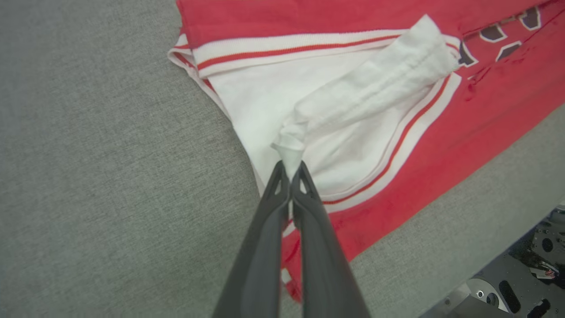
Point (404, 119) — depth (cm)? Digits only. 13.7
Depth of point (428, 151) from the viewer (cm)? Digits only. 14.2
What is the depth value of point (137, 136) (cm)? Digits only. 13.3
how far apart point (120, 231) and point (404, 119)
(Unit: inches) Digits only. 7.4
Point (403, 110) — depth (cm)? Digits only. 13.6
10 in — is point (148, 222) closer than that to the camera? Yes.
